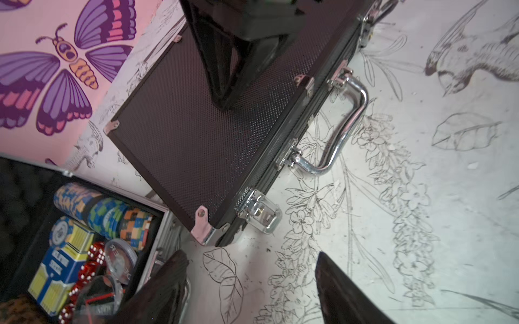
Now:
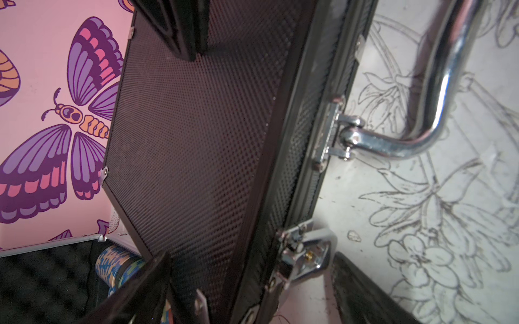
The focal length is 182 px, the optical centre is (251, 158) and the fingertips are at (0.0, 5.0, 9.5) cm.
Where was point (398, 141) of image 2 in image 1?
[313, 166]
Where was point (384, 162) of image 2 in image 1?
[301, 175]
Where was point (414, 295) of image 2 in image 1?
[294, 237]
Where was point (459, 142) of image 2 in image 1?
[329, 175]
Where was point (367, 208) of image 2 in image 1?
[287, 195]
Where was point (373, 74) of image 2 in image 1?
[309, 133]
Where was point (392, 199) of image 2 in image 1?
[299, 193]
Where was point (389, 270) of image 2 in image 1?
[288, 225]
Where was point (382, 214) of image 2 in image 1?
[293, 199]
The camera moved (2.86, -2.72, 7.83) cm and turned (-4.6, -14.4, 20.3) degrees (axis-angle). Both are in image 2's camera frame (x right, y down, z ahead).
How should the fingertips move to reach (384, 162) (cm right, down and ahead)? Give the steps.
Match in image 1: (301, 175)
Lens distortion: small
Corrected for the turn = (301, 175) rotated by (4.6, 14.4, -20.3) degrees = (355, 133)
Parallax in x = 355 − 384 = -29 px
Pixels from centre = 355 − 251 = 104 px
Depth = (focal length × move right − pixels from centre × move ahead) ÷ parallax = (182 × 2.86 − 104 × 7.83) ÷ (-29) = (520.52 − 814.32) ÷ (-29) = -293.8 ÷ (-29) = 10.1 cm
Right of the camera = (x − centre x) × depth ÷ focal length = (384 − 251) × 10.1 ÷ 182 = 7.4 cm
Down from the camera = (y − centre y) × depth ÷ focal length = (162 − 158) × 10.1 ÷ 182 = 0.2 cm
From the fingertips = (right, down, depth) − fingertips = (7.4, 0.2, 10.1) − (0.0, 5.0, 9.5) = (7.4, -4.8, 0.6) cm
Would the fingertips close on that exact spot? no
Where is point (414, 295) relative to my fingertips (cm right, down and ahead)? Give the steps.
Match in image 1: (294, 237)
Lens distortion: small
Corrected for the turn = (294, 237) rotated by (4.6, 14.4, -20.3) degrees = (369, 199)
Parallax in y = 199 − 295 = -96 px
Pixels from centre = 199 − 158 = 41 px
Depth = (focal length × move down − pixels from centre × move ahead) ÷ parallax = (182 × (-2.72) − 41 × 7.83) ÷ (-96) = (-495.04 − 321.03) ÷ (-96) = -816.07 ÷ (-96) = 8.5 cm
Right of the camera ≈ 7.6 cm
Down from the camera ≈ 6.0 cm
From the fingertips = (right, down, depth) − fingertips = (7.6, 6.0, 8.5) − (0.0, 5.0, 9.5) = (7.6, 1.0, -1.0) cm
Would the fingertips close on that exact spot? no
